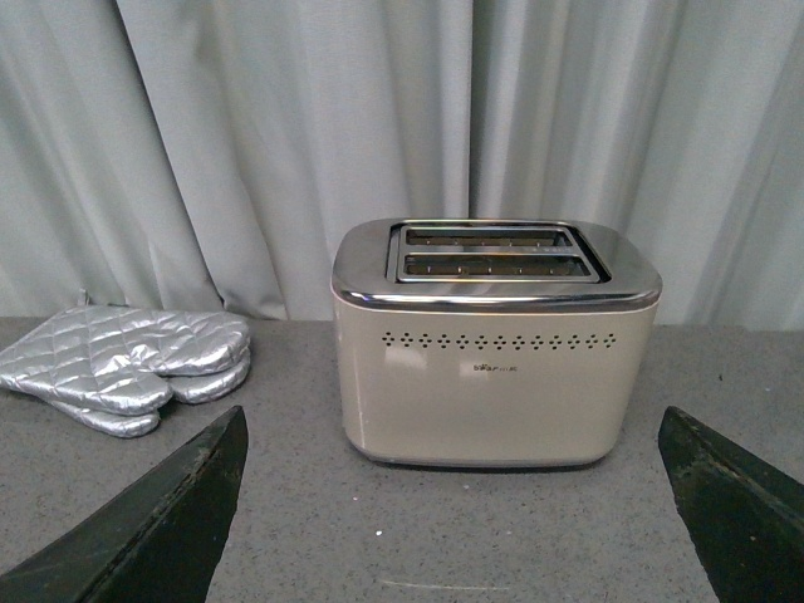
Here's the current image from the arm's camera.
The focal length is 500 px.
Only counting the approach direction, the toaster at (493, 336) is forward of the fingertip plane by 8.6 inches.
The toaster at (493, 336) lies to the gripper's right.
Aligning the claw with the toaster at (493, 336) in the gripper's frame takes 2.2 inches right and 4.9 inches down.
